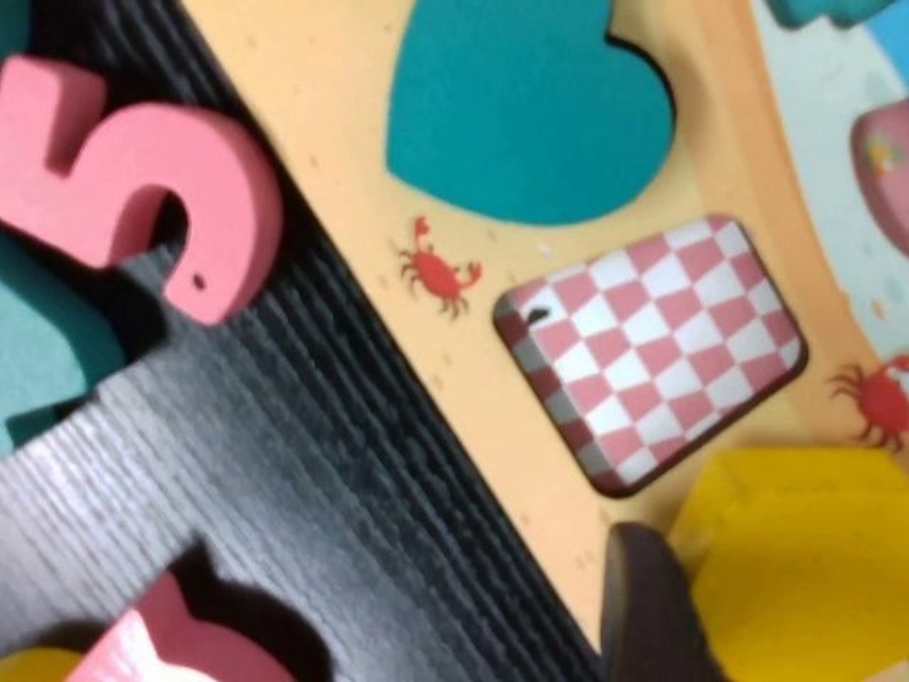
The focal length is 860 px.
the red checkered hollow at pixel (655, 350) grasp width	34 mm
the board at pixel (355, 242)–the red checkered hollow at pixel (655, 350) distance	43 mm
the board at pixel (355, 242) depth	115 mm
